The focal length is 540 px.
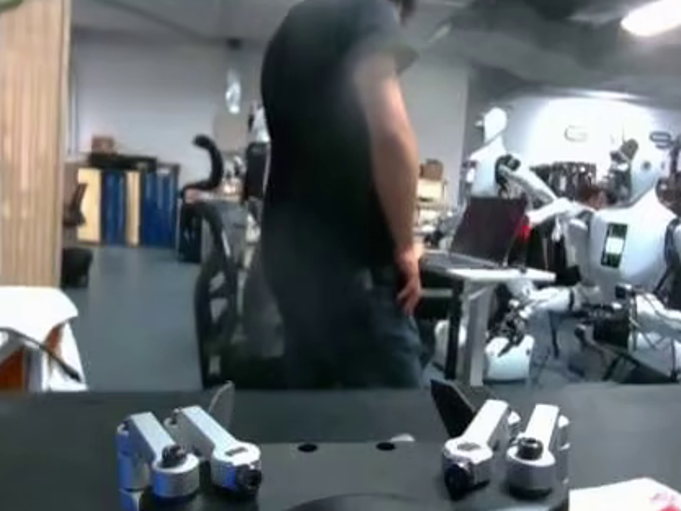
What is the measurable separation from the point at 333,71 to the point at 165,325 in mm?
2929

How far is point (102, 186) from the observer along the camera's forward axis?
5976mm

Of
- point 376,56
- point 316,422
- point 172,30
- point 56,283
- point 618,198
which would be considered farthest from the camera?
point 172,30

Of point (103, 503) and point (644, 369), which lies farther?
point (644, 369)

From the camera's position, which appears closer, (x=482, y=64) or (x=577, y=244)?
(x=577, y=244)

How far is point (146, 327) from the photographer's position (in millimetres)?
3581

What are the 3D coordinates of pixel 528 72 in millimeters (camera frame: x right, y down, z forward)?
(2003, -1955, 5863)

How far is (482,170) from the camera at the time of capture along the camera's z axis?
2994mm

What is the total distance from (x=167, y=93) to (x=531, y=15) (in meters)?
4.004

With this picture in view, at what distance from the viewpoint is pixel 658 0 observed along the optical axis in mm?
5660

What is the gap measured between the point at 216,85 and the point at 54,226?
400.1 cm

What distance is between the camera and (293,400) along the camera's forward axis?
0.616 m

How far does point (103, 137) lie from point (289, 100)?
5365 mm

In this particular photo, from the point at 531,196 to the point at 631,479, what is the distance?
2.609 metres

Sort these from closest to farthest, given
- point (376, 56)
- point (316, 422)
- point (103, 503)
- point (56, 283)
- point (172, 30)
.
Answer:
point (103, 503) → point (316, 422) → point (376, 56) → point (56, 283) → point (172, 30)

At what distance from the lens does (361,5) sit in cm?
111.3

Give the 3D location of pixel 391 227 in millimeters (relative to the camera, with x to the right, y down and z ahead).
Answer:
(105, -58, 1143)

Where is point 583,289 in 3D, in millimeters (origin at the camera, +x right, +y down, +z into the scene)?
(1001, 142, 2254)

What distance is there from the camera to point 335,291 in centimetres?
121.5

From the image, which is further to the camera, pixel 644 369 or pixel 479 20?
pixel 479 20

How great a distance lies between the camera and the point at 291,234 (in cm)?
124.8

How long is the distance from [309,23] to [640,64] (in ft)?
19.370

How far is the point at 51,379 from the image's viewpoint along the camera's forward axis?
1120 millimetres
